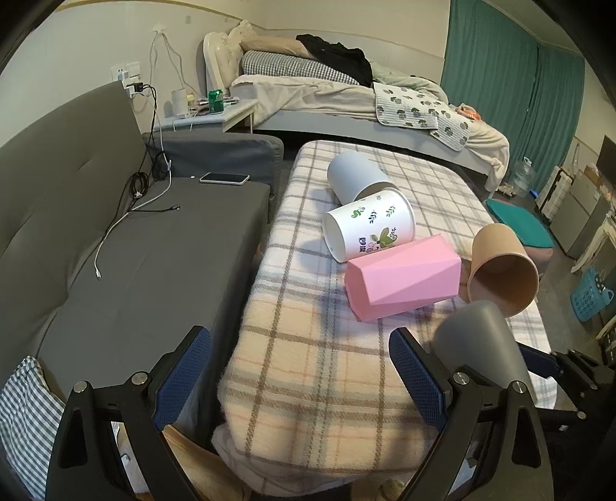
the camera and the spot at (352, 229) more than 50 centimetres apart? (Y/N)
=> N
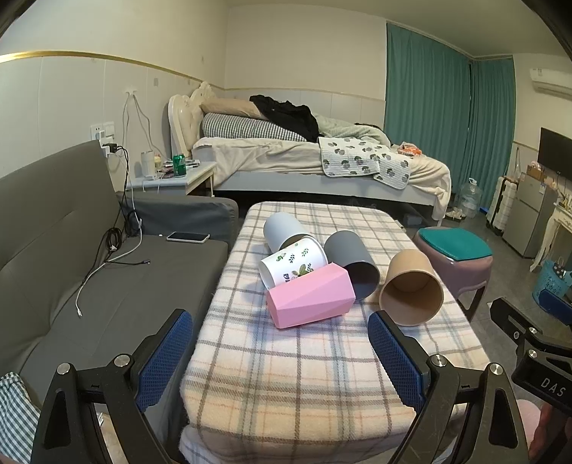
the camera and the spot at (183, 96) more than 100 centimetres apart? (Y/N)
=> Y
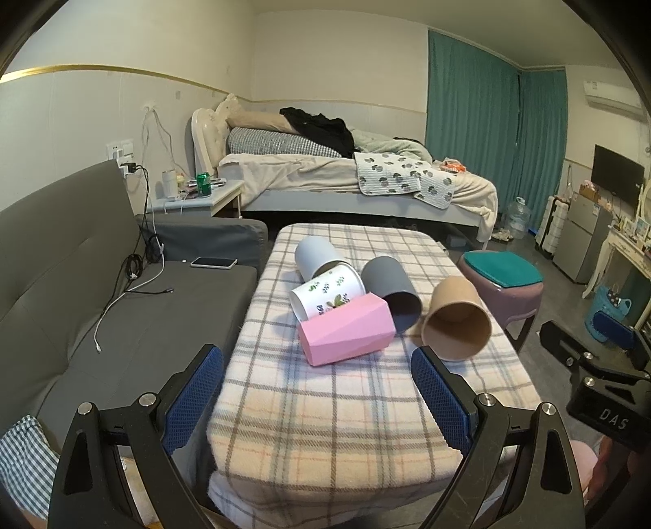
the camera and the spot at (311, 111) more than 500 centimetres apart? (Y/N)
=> N
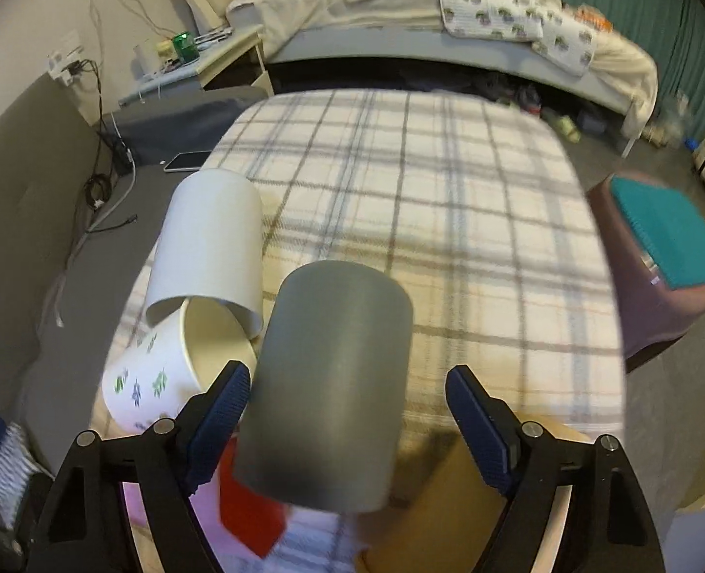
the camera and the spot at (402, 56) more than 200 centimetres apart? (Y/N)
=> N
